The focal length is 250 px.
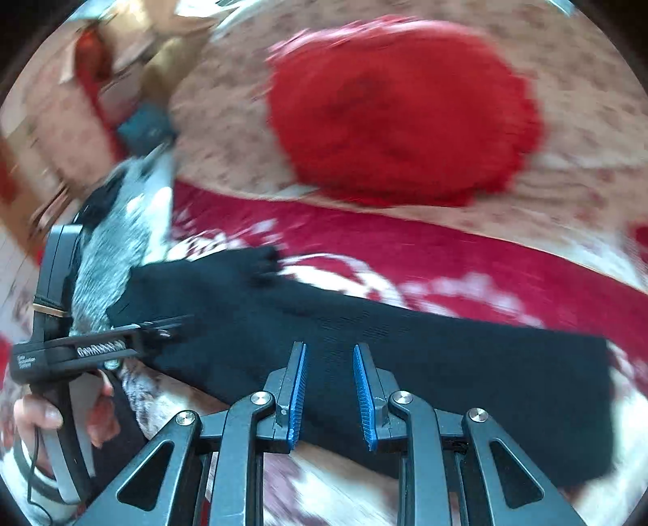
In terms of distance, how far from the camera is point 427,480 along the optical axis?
43mm

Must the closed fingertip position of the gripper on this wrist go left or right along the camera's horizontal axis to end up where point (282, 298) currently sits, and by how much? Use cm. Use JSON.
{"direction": "left", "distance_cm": 3.7}

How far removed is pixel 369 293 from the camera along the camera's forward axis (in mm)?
213

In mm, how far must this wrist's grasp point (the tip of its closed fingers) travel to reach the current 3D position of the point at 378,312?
66

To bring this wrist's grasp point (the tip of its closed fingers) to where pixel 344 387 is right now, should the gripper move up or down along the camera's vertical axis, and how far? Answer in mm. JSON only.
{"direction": "down", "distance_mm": 31}

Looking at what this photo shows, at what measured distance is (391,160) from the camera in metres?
0.288

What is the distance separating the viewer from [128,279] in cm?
32.9

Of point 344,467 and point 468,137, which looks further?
point 468,137

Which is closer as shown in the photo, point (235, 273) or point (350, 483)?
point (350, 483)

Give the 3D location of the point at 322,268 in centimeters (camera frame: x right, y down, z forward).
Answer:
(-0.3, -1.9, 24.7)

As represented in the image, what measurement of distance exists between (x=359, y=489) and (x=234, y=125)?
0.689 m

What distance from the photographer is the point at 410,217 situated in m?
0.308

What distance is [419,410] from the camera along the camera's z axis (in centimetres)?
6.9

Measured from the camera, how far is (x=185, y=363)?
8.11 inches

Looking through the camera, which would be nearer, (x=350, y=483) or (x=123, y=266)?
(x=350, y=483)

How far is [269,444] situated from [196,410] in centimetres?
18.6

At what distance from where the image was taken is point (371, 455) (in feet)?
0.419

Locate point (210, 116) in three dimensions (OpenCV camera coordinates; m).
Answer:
(-0.319, -0.473, 0.519)

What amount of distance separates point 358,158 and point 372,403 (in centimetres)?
31.6

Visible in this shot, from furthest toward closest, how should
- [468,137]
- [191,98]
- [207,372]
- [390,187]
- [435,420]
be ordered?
[191,98] > [390,187] > [468,137] > [207,372] > [435,420]

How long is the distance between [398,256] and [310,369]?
134 mm

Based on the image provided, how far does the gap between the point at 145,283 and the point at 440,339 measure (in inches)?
14.88

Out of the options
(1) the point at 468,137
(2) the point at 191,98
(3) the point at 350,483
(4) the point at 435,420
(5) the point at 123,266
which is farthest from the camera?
(2) the point at 191,98

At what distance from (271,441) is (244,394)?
0.123 m

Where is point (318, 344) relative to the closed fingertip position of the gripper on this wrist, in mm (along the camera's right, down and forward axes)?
(-7, 6, 52)

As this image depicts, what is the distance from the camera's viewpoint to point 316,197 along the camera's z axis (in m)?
0.411

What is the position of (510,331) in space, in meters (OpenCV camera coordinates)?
(0.126, 0.031, 0.134)
